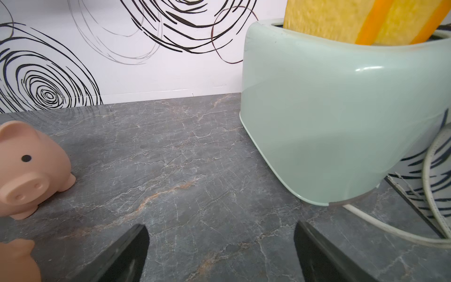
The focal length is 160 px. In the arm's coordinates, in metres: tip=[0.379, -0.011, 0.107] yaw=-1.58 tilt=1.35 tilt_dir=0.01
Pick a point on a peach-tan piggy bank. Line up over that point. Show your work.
Peach-tan piggy bank: at (35, 162)
Going straight down, the gripper lands at: (231, 278)
Offset right in the image ≈ -0.231 m
Offset up in the image ≈ 0.088 m
Image right, in the arm's axes = (cos(yaw), sin(yaw)) = (cos(-1.58), sin(-1.58)) = (-0.009, -1.000)
Image up, in the arm's axes = (-sin(yaw), cos(yaw)) = (1.000, -0.009)
Move = offset right × image right + offset up × image up = -0.231 × (-0.009, -1.000) + 0.088 × (1.000, -0.009) = (0.090, 0.230) m
New position = tip + move = (0.379, -0.011) + (0.090, 0.230) = (0.469, 0.219) m
Distance to move = √(0.090² + 0.230²) = 0.247 m
Lined up before the move (within 0.02 m)? 0.247 ≥ 0.02, so no
